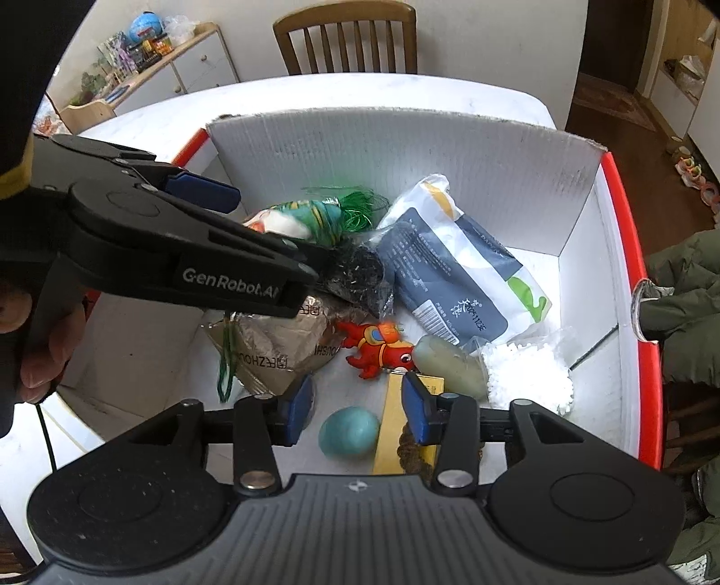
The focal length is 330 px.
What distance is the brown paper bag located at x=274, y=341 from the camera at? -> 19.8 cm
What distance is the teal egg located at x=348, y=432 from the camera at? -> 17.1 cm
What distance is the blue-grey pouch located at x=455, y=266 from the camera at? -> 18.2 cm
What distance is the spot at x=456, y=543 from the camera at? -> 4.0 cm
What distance is the green tassel located at x=293, y=221 from the camera at? -> 18.5 cm
What distance is the wooden chair located at x=346, y=40 from the camera at? -> 85.8 cm
What's nearer the camera in this picture, the spot at x=327, y=328 or the spot at x=452, y=130? -> The spot at x=452, y=130
